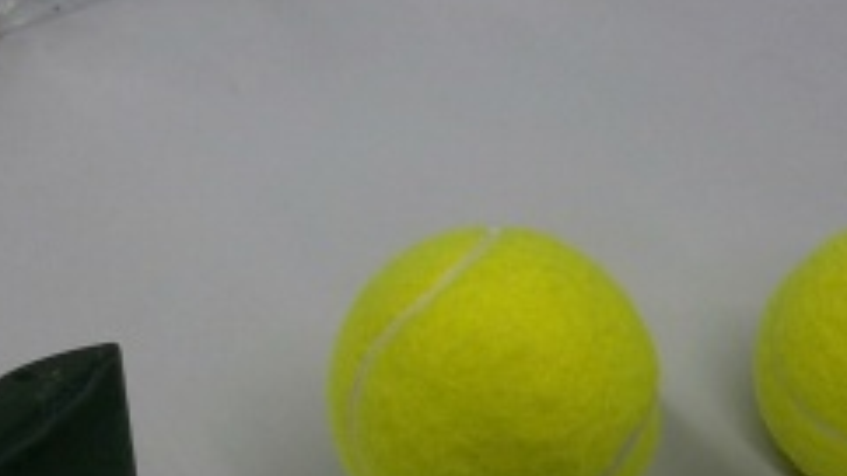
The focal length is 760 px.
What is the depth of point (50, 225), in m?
0.221
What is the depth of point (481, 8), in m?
0.288
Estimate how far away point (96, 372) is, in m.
0.076
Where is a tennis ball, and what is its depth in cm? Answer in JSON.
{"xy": [495, 369], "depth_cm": 12.6}
